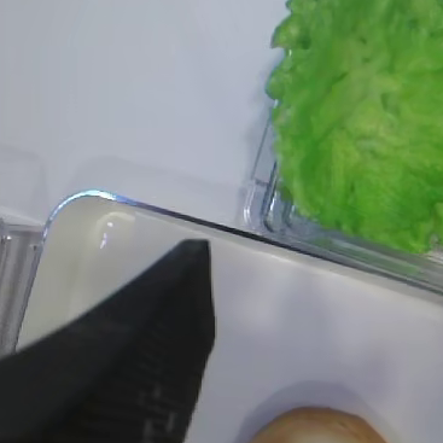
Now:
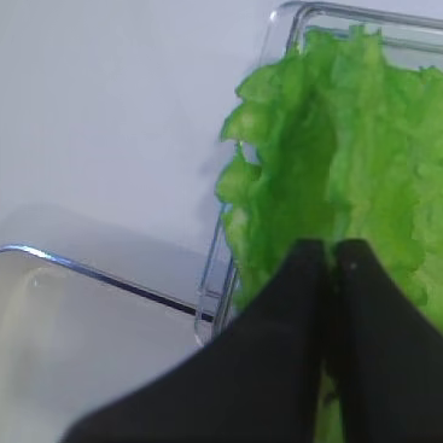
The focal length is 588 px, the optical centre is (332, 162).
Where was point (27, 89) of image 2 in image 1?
[84, 59]
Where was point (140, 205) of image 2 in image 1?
[193, 154]
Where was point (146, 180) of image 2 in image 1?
[197, 131]
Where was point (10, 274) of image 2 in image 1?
[85, 221]
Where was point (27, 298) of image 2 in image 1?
[100, 242]
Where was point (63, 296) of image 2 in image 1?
[132, 237]
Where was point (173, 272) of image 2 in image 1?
[226, 209]
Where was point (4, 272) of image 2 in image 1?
[79, 218]
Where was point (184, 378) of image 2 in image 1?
on the gripper
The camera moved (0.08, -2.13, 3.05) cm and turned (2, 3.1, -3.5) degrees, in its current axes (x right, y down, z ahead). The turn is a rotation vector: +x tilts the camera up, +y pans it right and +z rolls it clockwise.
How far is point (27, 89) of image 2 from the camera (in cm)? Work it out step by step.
Same point in image 1: (84, 59)
Lens distortion: small
Corrected for the turn = (84, 59) rotated by (-2, -3.1, 3.5) degrees = (54, 62)
Shift in x = 54 - 27 = 27 px
Pixels from centre = 54 - 332 = -278 px
Depth = (focal length × move right - pixels from centre × move ahead) / shift = (588 × 0.08 - (-278) × 3.05) / 27 = (47.04 - (-847.9)) / 27 = 894.94 / 27 = 33.1 cm
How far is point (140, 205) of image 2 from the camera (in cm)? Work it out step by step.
Same point in image 1: (193, 154)
Lens distortion: small
Corrected for the turn = (193, 154) rotated by (-2, -3.1, 3.5) degrees = (159, 165)
Shift in y = 165 - 205 = -40 px
Pixels from centre = 165 - 162 = 3 px
Depth = (focal length × move down - pixels from centre × move ahead) / shift = (588 × (-2.13) - 3 × 3.05) / (-40) = (-1252.44 - 9.15) / (-40) = -1261.59 / (-40) = 31.5 cm
